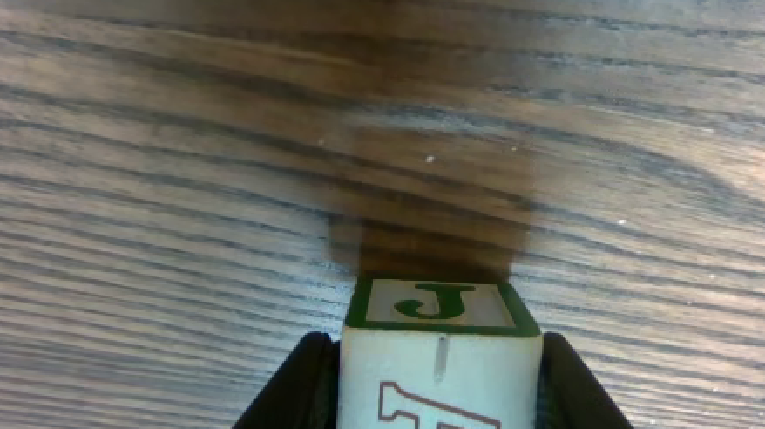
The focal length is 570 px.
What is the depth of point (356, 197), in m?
0.10
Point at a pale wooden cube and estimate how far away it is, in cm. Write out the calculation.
Position in the image: (440, 339)
Edges: (341, 378), (536, 386)
Size in the image = sqrt((536 - 341)^2 + (386 - 378)^2) = 195 px
True size: about 2.9 cm
Depth = focal length * true size / size in the image = 570 * 2.9 / 195 = 8.5 cm
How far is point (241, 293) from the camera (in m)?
0.11
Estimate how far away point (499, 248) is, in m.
0.11
